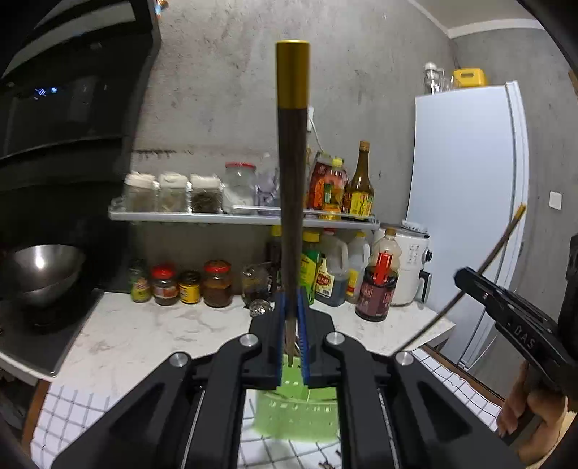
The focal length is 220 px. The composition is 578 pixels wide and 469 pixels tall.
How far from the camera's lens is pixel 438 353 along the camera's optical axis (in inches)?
18.56

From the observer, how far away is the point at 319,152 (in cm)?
65.2

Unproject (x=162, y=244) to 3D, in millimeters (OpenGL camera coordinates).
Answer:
(-388, -5, -611)

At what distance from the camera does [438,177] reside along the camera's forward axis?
730 millimetres

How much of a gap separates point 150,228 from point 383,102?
1.005m

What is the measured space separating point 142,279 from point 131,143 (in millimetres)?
409

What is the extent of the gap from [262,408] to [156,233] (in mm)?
571

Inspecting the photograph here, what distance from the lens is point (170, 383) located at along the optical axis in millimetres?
53

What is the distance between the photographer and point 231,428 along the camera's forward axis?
0.042 meters

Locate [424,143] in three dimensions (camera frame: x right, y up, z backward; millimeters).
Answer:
(599, 442, -776)

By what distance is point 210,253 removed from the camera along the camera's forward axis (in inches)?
26.45

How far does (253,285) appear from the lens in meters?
0.672

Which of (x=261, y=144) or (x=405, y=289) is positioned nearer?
(x=261, y=144)

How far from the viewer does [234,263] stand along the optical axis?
708 mm

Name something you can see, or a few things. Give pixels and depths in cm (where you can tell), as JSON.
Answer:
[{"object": "dark chopstick", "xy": [291, 202]}, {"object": "checked cloth", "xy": [65, 415]}, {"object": "green utensil holder", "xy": [294, 415], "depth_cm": 23.6}]

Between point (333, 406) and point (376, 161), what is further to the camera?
point (376, 161)

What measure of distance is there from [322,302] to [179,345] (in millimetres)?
491
